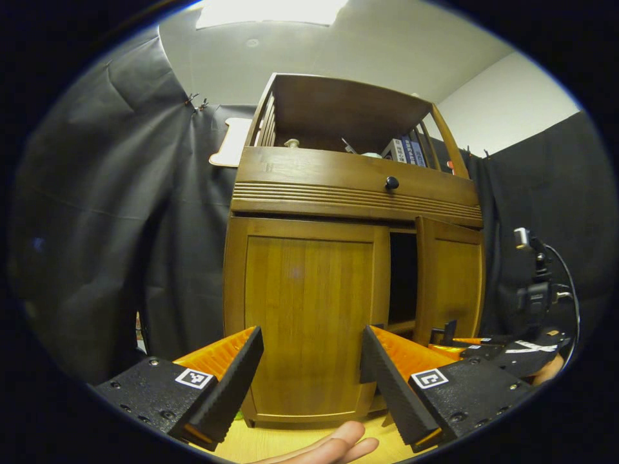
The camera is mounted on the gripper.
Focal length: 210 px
What is the depth value of the spot at pixel (228, 238)?
28.9 cm.

How far from the camera would you say the spot at pixel (318, 346) is?
27.8 cm.

In this image, which is closer: the spot at pixel (329, 286) or the spot at pixel (189, 225)?
The spot at pixel (329, 286).

